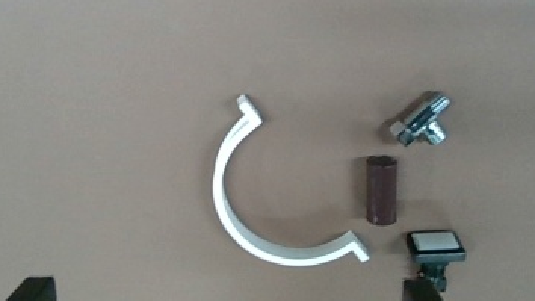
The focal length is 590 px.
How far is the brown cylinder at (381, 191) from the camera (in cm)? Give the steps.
Real size: about 6.5 cm
Edge pixels: (381, 156), (381, 224)
Size in the image = 224 - 156 = 68 px
Depth = focal length * real size / size in the image = 590 * 6.5 / 68 = 56.4 cm
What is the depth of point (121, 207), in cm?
57.2
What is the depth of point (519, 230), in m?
0.588
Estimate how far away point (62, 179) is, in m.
0.564
